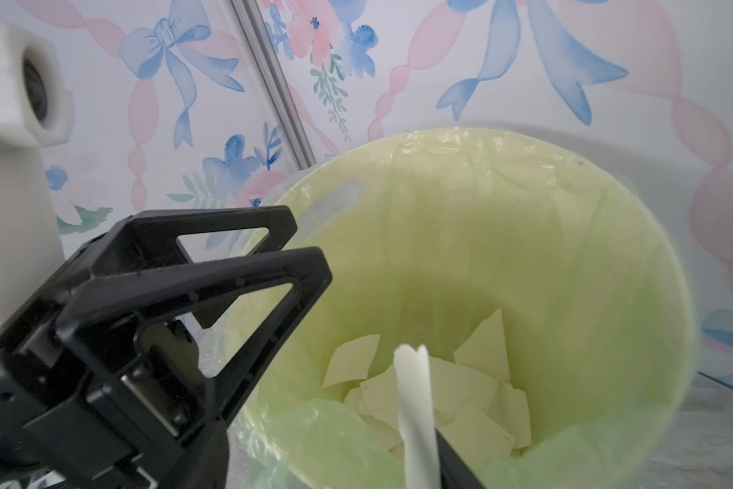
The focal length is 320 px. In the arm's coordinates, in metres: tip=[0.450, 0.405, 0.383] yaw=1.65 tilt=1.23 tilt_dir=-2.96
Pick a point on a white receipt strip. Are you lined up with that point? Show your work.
White receipt strip: pixel (417, 415)
Spot straight below the gripper: (372, 484)
Gap right in the image ≈ 0.026 m
Gap up in the image ≈ 0.001 m
Image right, in the arm's axes = (cos(yaw), sin(yaw)) = (cos(1.65), sin(1.65)) = (-0.079, 0.997)
Image up, in the arm's axes = (-sin(yaw), cos(yaw)) = (-0.997, -0.079)
Move = gap right × image right + gap up × image up = 0.026 × (-0.079, 0.997) + 0.001 × (-0.997, -0.079) = (-0.003, 0.026) m
Target = tip + move = (0.450, 0.405) + (-0.003, 0.026) = (0.447, 0.431) m
Length of the move = √((-0.003)² + 0.026²) = 0.026 m
Lined up (within 0.02 m)? 0.026 ≥ 0.02, so no
